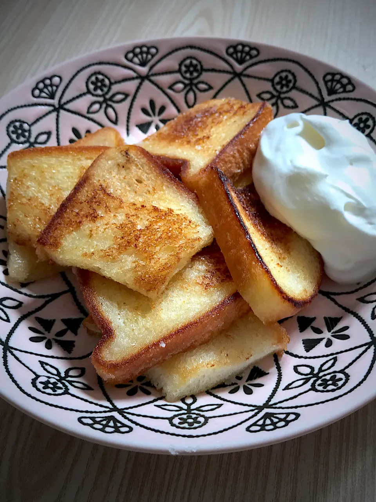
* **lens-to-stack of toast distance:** 0.31 meters
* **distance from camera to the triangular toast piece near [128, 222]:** 0.32 meters
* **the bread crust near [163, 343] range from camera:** 0.29 meters
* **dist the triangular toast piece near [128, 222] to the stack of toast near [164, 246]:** 0.02 meters
